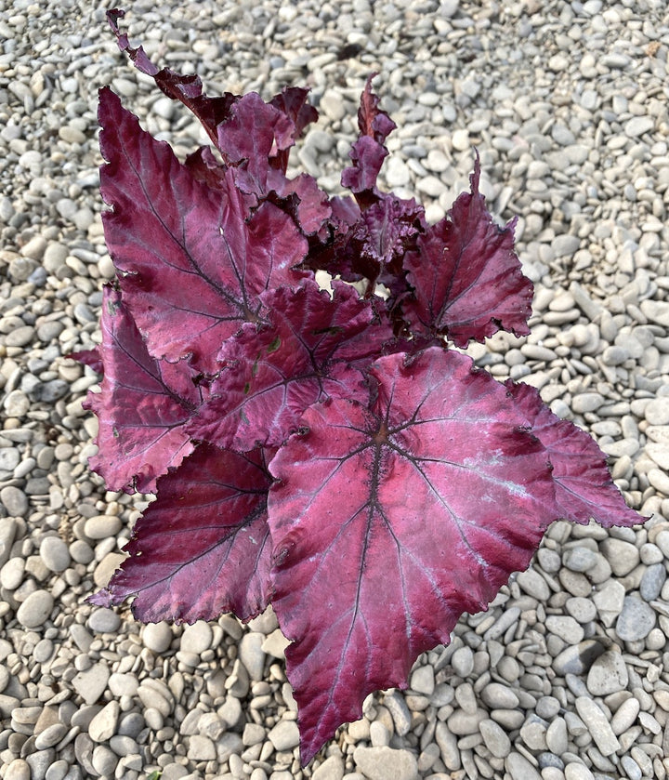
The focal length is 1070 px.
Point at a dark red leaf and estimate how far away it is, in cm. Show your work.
Position in the image: (397, 526)
Edge pixels: (302, 760), (478, 373)
Span in the image = sqrt((478 - 302)^2 + (760 - 373)^2) = 425 px
Real span ≈ 17.1 cm
Depth = focal length * real span / span in the image = 1070 * 17.1 / 425 = 43.1 cm
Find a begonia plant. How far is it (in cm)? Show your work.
Position in the image: (318, 395)
Edge pixels: (117, 10), (424, 646)
Span in the image = sqrt((424 - 117)^2 + (646 - 10)^2) = 706 px
Real span ≈ 30.7 cm
Depth = focal length * real span / span in the image = 1070 * 30.7 / 706 = 46.5 cm
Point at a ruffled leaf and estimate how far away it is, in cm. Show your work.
Position in the image: (186, 244)
Edge pixels: (102, 91), (236, 331)
Span in the image = sqrt((236 - 102)^2 + (331 - 91)^2) = 275 px
Real span ≈ 11.9 cm
Depth = focal length * real span / span in the image = 1070 * 11.9 / 275 = 46.3 cm
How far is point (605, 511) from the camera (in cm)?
51.0
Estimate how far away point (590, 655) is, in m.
0.59
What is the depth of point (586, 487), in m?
0.52
